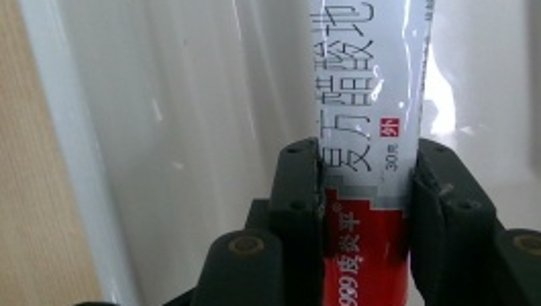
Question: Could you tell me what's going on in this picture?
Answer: Black gripper jaws hold a white and red tube with Chinese writing over a glossy white container.

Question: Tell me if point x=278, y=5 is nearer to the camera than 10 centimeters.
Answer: no

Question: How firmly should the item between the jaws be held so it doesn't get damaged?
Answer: Gently, without squeezing hard

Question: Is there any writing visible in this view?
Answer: Yes, there is

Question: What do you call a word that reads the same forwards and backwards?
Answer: A palindrome

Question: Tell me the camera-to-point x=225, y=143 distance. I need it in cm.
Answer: about 21.4 centimeters

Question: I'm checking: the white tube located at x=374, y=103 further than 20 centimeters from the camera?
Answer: no

